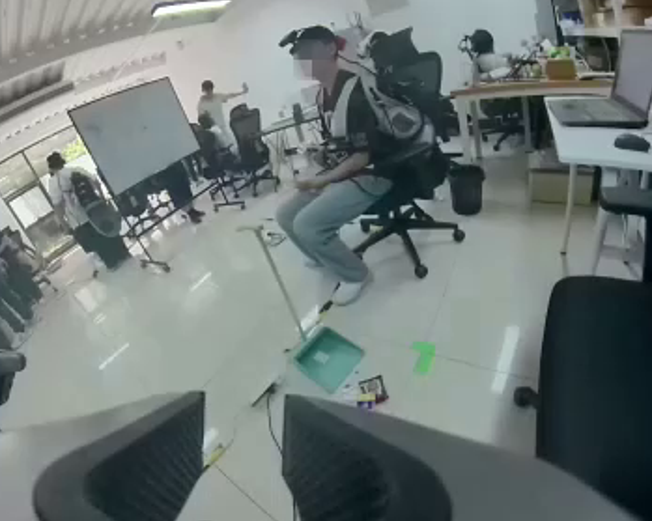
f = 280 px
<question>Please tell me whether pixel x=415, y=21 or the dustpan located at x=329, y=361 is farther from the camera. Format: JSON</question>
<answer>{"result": "pixel x=415, y=21"}</answer>
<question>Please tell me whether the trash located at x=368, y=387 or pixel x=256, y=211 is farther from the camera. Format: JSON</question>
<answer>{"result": "pixel x=256, y=211"}</answer>
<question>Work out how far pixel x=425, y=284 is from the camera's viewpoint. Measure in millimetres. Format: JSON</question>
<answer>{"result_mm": 1489}</answer>
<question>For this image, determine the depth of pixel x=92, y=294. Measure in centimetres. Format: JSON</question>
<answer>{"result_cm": 247.3}</answer>
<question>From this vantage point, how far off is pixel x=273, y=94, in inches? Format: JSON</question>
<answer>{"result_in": 169.0}</answer>
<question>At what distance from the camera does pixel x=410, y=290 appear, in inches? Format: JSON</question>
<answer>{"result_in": 58.3}</answer>
